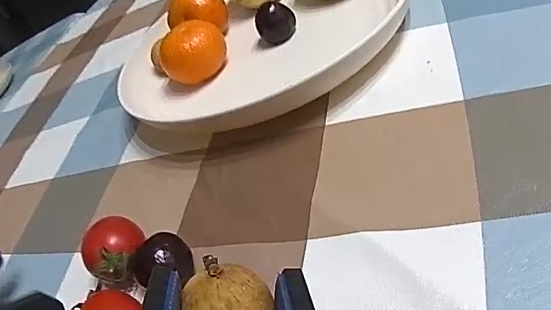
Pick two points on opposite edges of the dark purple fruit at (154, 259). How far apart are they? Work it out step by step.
Physical size ≈ 2.6 cm
Edges: (129, 262), (193, 255)
Size in pixels = √((193 − 129)² + (262 − 255)²) = 64 px
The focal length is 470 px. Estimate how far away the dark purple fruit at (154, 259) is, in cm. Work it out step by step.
Depth = focal length × physical size ÷ size in pixels = 470 × 2.6 ÷ 64 = 19.1 cm
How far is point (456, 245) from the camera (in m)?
0.14
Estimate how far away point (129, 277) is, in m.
0.19
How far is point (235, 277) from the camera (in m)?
0.13
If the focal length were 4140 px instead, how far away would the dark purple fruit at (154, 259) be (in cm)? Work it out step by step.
Depth = focal length × physical size ÷ size in pixels = 4140 × 2.6 ÷ 64 = 168.2 cm
